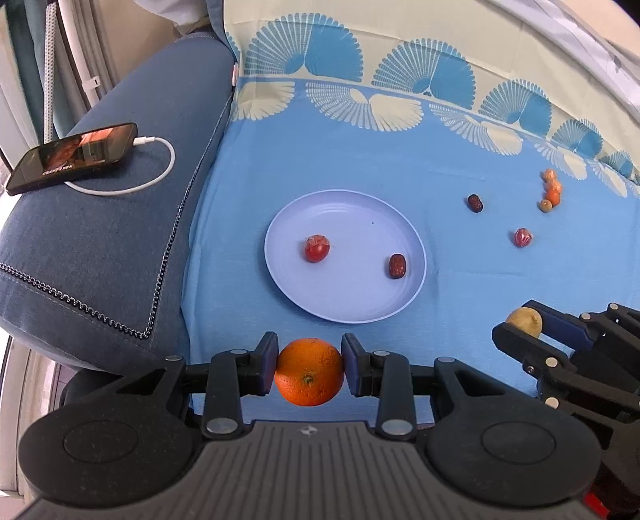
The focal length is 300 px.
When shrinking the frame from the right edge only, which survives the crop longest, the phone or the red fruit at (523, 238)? the phone
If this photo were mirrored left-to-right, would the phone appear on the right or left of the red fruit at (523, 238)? right
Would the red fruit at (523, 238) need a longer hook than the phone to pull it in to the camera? yes
